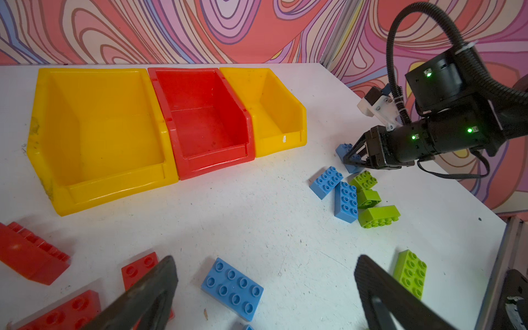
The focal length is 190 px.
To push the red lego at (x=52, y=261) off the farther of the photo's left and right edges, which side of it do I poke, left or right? left
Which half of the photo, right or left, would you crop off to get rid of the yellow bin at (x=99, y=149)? left
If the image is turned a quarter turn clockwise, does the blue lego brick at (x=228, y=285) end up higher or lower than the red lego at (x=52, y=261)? lower
